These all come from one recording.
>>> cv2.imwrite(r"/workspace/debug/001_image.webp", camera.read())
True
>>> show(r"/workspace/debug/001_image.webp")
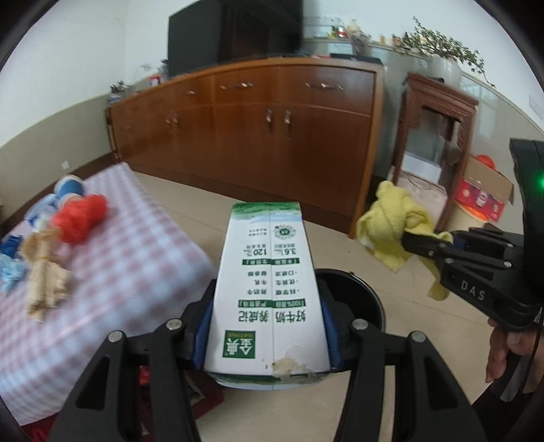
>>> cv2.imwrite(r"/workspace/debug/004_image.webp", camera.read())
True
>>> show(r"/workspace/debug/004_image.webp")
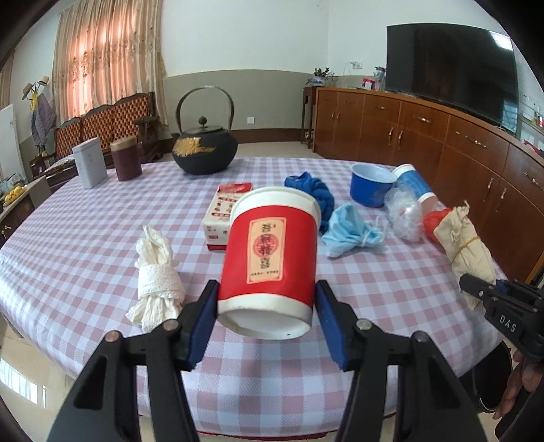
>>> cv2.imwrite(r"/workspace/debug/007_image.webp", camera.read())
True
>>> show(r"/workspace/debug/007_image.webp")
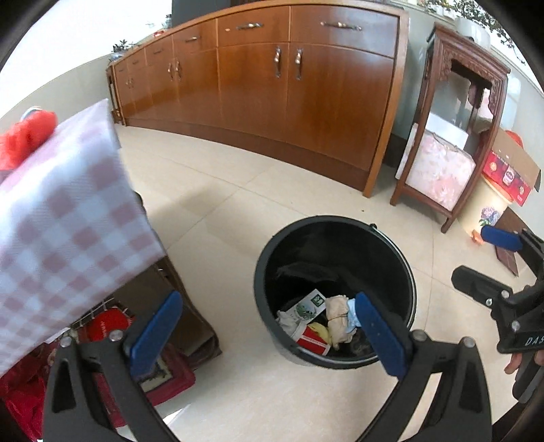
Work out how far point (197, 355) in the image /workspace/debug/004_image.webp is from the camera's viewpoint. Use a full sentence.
Seen from the camera, point (197, 355) in the image /workspace/debug/004_image.webp lies at a depth of 69mm.
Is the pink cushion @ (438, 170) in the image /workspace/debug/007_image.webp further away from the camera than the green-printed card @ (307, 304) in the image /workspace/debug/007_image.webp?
Yes.
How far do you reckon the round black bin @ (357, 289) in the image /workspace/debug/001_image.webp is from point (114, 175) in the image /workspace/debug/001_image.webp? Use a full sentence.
Taking depth into account, the round black bin @ (357, 289) in the image /workspace/debug/001_image.webp and point (114, 175) in the image /workspace/debug/001_image.webp are 654mm apart.
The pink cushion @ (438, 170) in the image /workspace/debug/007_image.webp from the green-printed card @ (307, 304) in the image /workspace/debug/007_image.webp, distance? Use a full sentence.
The green-printed card @ (307, 304) in the image /workspace/debug/007_image.webp lies at a distance from the pink cushion @ (438, 170) in the image /workspace/debug/007_image.webp of about 686mm.
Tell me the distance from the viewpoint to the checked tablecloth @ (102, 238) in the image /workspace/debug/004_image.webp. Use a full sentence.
The distance from the camera to the checked tablecloth @ (102, 238) in the image /workspace/debug/004_image.webp is 242mm.
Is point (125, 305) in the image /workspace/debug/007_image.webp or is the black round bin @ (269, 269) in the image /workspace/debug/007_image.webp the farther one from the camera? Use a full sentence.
Checking point (125, 305) in the image /workspace/debug/007_image.webp against the black round bin @ (269, 269) in the image /workspace/debug/007_image.webp, the farther from the camera turns out to be the black round bin @ (269, 269) in the image /workspace/debug/007_image.webp.
